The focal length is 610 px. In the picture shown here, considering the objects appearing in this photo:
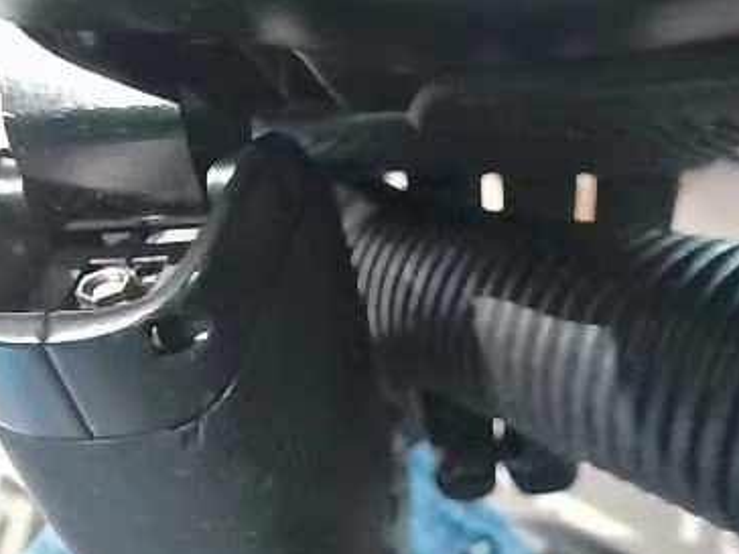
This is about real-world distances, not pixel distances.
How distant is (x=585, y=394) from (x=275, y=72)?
4.9 centimetres

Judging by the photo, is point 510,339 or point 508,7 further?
point 510,339

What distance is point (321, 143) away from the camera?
8.2cm

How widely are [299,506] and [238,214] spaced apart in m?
0.035

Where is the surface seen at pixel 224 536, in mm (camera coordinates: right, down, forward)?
(-17, 31, 72)

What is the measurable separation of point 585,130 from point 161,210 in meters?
0.045

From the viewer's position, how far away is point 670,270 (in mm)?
64

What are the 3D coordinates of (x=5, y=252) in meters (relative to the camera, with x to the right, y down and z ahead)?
(-0.036, -0.002, 0.070)

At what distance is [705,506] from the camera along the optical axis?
0.188 ft

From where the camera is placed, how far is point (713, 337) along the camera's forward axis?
2.24 inches

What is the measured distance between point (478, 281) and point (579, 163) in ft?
0.063

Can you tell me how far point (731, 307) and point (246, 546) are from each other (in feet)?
0.201

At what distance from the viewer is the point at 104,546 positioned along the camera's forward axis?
74 millimetres

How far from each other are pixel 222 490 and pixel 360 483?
2.0 cm

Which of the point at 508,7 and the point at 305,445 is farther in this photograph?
the point at 305,445

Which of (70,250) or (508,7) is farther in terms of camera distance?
(70,250)

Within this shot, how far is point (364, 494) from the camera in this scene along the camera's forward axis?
82 mm

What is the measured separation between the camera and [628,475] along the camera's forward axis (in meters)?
0.064

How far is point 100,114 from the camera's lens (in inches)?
2.56

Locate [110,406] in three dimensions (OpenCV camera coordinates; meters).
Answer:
(-0.024, 0.013, 0.062)

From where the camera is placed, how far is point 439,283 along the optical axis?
8.1 cm
